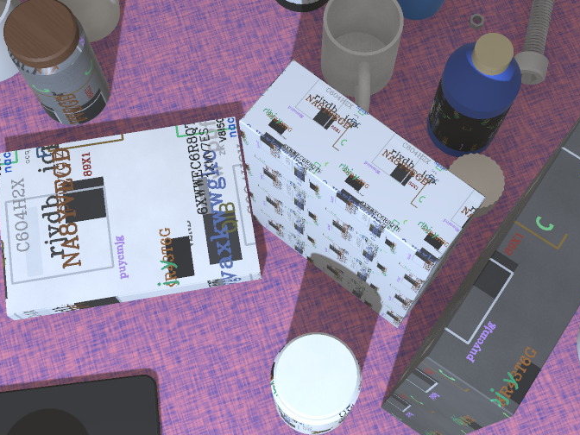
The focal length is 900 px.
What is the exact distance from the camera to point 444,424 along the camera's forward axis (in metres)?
0.630

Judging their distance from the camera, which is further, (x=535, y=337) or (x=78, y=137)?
(x=78, y=137)

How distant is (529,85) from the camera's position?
2.751 feet

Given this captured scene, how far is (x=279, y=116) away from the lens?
59.4 centimetres

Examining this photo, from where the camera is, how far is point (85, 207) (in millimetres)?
783

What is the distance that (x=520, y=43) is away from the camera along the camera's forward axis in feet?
2.794

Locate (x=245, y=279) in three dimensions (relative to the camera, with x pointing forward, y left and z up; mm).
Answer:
(776, 38, -53)

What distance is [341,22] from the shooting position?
0.825 m

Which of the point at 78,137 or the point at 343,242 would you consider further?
the point at 78,137

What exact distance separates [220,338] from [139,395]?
0.082 m

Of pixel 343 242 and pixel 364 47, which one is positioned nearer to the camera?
pixel 343 242

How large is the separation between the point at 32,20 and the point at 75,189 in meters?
0.150

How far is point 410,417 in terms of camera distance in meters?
0.698

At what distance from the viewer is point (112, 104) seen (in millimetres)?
835

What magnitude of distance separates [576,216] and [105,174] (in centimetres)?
43.2

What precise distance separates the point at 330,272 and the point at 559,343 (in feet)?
0.674

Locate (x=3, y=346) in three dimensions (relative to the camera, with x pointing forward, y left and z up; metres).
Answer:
(0.769, 0.243, -0.109)
